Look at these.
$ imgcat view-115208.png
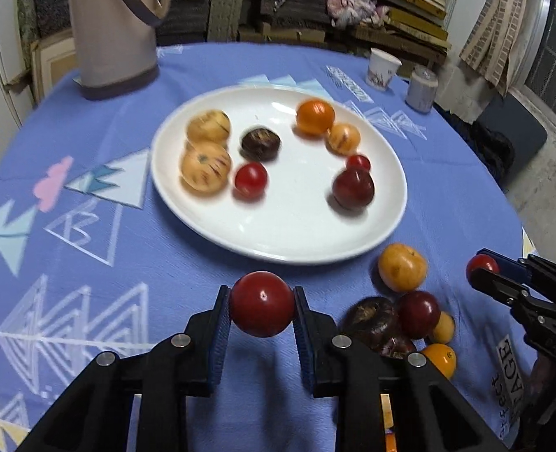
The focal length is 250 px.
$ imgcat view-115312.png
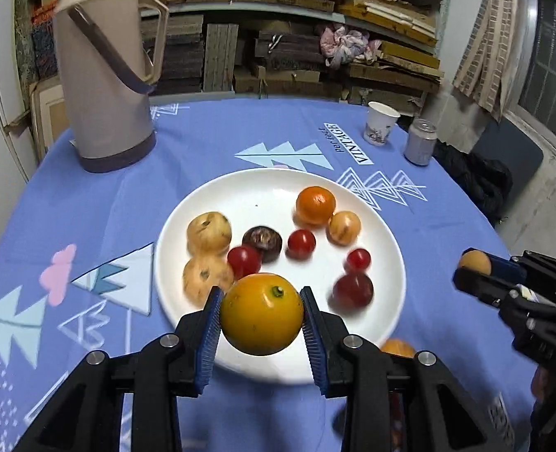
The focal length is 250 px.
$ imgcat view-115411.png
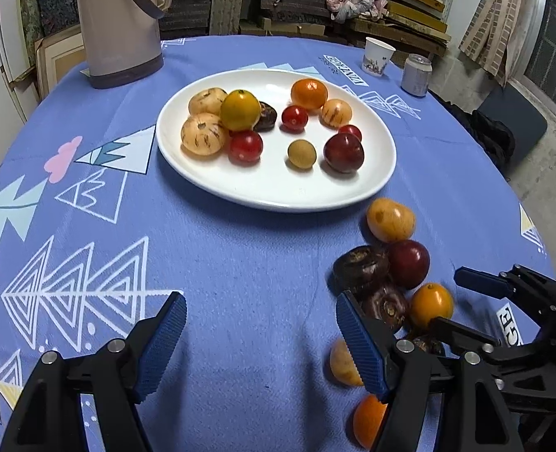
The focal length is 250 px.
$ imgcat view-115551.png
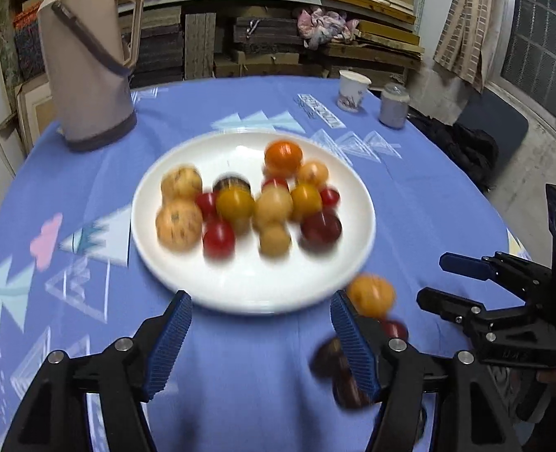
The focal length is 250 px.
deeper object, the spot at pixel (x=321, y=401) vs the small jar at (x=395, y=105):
the small jar at (x=395, y=105)
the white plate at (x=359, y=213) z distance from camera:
27.1 cm
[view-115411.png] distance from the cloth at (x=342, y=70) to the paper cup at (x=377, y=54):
9.7 cm
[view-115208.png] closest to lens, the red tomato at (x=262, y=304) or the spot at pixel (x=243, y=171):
the red tomato at (x=262, y=304)
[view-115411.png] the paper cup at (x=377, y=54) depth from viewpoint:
44.2 cm
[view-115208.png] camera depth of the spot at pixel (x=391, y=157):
26.3 cm
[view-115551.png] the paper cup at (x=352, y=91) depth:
48.5 cm
